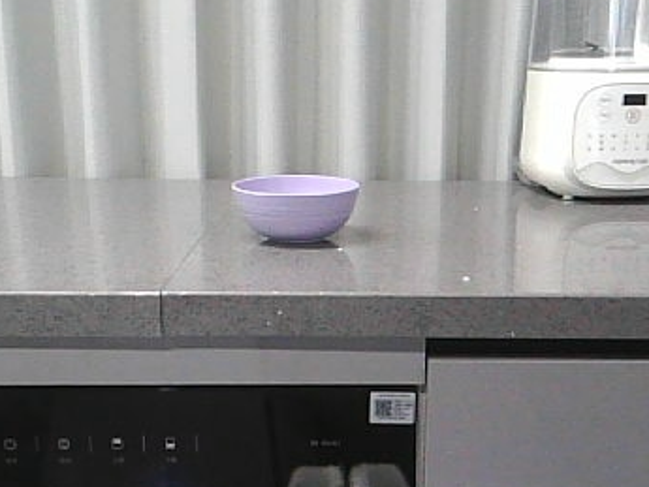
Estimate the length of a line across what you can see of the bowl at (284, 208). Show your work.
True size ≈ 11.1 cm
Edges: (241, 208), (352, 208)
Size in pixels = 352 - 241 = 111 px
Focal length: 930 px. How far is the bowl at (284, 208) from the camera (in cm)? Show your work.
Depth = focal length × true size / size in pixels = 930 × 11.1 / 111 = 93.0 cm
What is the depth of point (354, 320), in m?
0.782
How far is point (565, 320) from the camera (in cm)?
78.3
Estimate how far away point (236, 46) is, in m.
1.365
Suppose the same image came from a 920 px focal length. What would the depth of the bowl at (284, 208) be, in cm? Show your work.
Depth = focal length × true size / size in pixels = 920 × 11.1 / 111 = 92.0 cm
